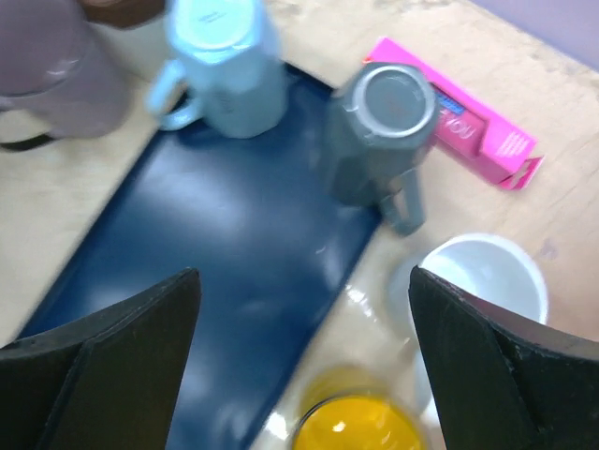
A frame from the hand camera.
- the blue tray at 240,211 lateral side vs the fingertips: left
- the handle at 171,75 lateral side vs the fingertips: left
- the dark grey mug at 384,112 lateral side vs the fingertips: right
- forward gap from fingertips along the tool axis to the handle at 171,75: 17.0 cm
- the dark grey mug at 384,112 range from camera: 22.2 cm
